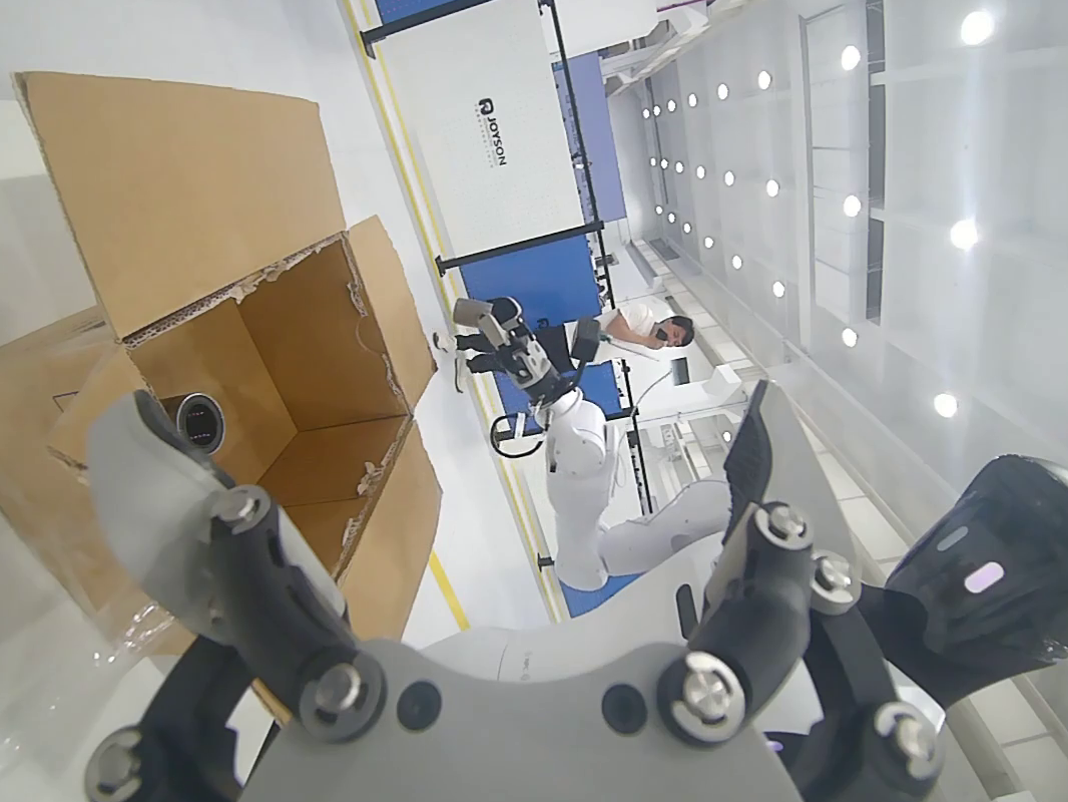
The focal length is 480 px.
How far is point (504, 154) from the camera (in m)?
2.933
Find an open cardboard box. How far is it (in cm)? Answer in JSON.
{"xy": [184, 171], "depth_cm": 26.7}
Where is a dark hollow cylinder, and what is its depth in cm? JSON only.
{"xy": [200, 420], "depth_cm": 37.3}
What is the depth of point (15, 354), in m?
0.254
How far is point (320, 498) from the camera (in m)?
0.464
